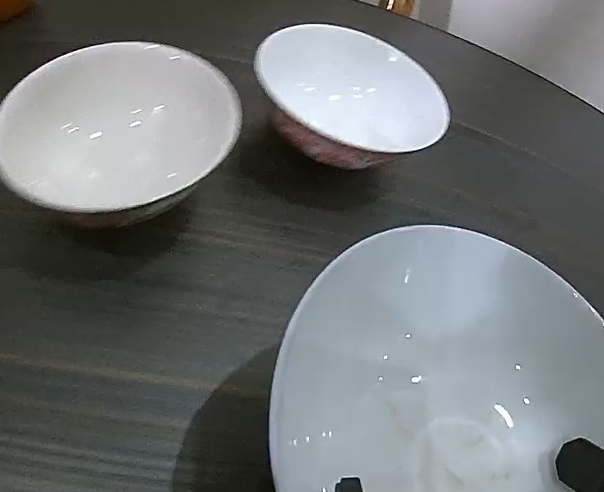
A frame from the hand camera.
The vector from the large pale-blue bowl at (457, 369) to the dark table at (66, 385) has a length of 0.163m.
The vector from the spot at (335, 45) to the spot at (137, 32) has a length of 0.147m.
The vector from the spot at (567, 276) to the spot at (51, 337) has a length of 0.327m.
The vector from the spot at (393, 406) to the spot at (155, 313) has a length of 0.115m.
